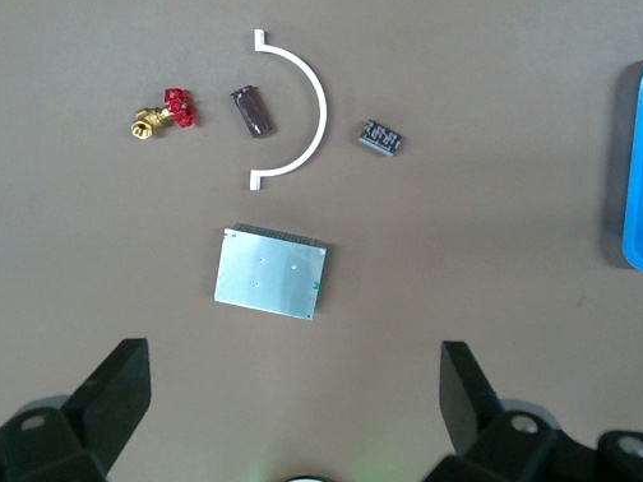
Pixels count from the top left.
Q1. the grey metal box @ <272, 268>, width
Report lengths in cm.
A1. approx. 13.1 centimeters

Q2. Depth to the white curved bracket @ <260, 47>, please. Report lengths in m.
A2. approx. 0.603 meters

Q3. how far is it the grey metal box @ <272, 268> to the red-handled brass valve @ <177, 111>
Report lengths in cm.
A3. approx. 22.5 centimeters

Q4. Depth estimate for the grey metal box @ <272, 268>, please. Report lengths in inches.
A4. approx. 24.6 inches

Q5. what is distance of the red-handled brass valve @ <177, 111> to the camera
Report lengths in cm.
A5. approx. 59.2 centimeters

